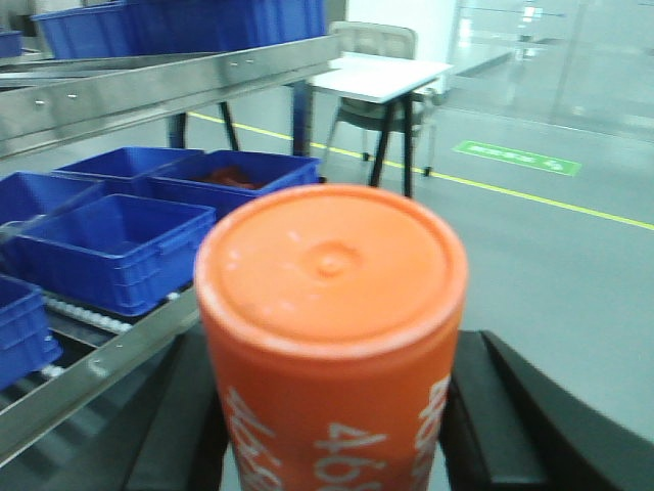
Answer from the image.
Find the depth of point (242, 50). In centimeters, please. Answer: 134.8 centimeters or so.
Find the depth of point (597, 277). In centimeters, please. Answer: 203.2 centimeters or so.
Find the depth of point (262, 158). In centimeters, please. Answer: 185.3 centimeters or so.
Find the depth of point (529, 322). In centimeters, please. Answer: 176.6 centimeters or so.
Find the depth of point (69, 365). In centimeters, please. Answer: 102.0 centimeters or so.
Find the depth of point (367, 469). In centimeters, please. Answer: 8.3 centimeters or so.
